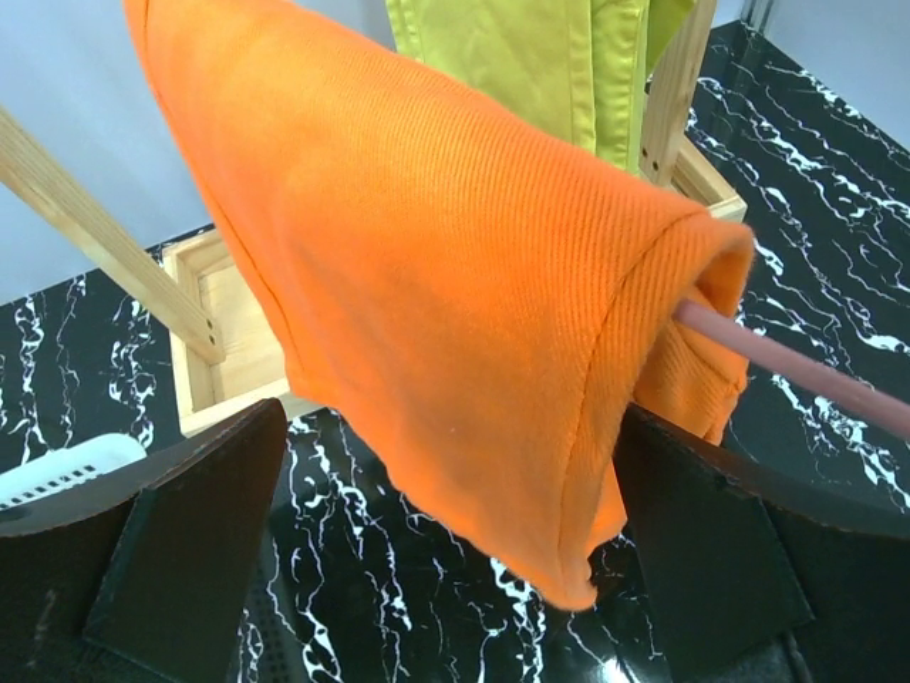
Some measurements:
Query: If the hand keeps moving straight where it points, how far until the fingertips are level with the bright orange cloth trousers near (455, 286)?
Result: 7 mm
